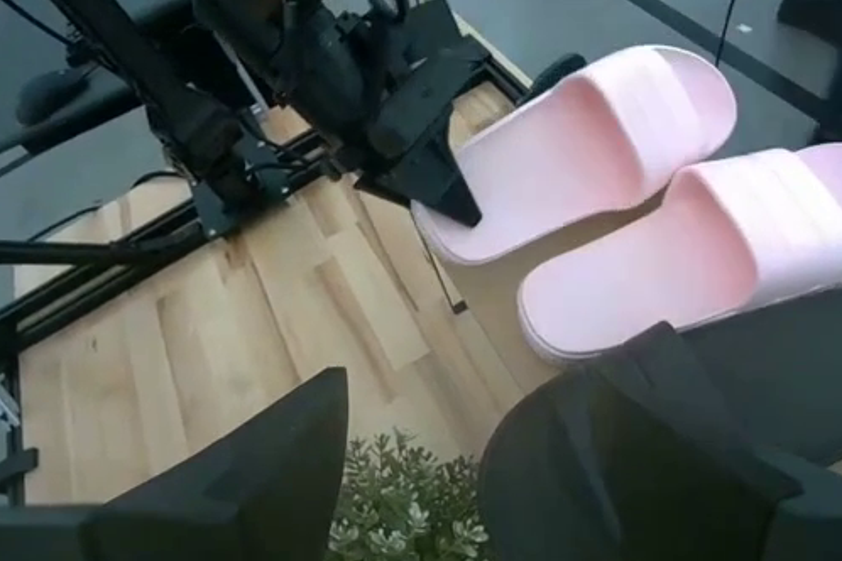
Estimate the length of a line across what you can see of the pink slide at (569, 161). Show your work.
Actual size ≈ 23.7 cm
Edges: (435, 248), (714, 69)
Size in pixels = √((714 − 435)² + (248 − 69)²) = 331 px
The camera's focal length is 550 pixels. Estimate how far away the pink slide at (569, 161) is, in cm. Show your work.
Distance = focal length × actual size ÷ size in pixels = 550 × 23.7 ÷ 331 = 39.4 cm
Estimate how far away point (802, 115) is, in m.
1.562
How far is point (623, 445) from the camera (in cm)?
9.0
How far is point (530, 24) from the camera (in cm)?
210.1
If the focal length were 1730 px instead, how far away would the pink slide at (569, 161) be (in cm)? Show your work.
Distance = focal length × actual size ÷ size in pixels = 1730 × 23.7 ÷ 331 = 123.9 cm
